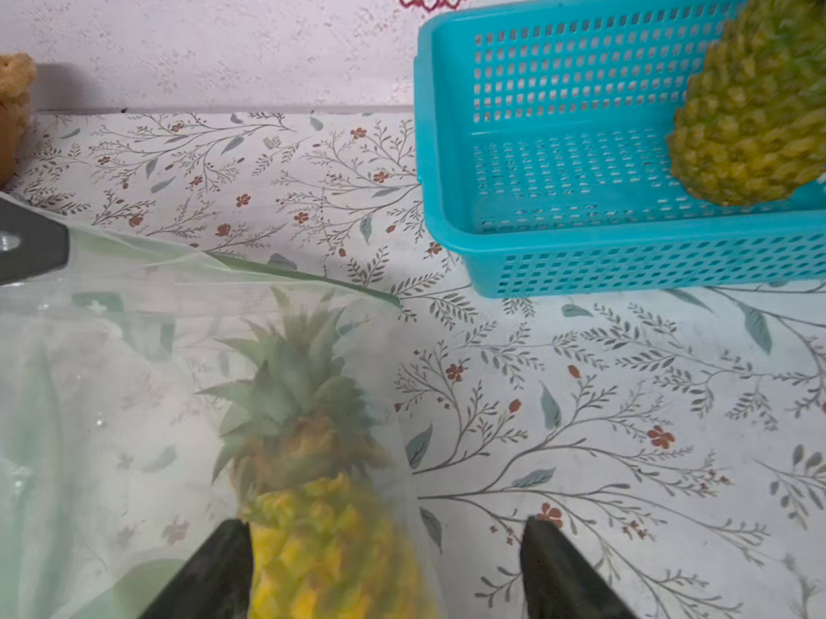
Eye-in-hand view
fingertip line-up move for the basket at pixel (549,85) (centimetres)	16 right, 7 up
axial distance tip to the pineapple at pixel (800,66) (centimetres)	25
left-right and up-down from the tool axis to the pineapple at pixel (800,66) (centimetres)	26 right, 9 up
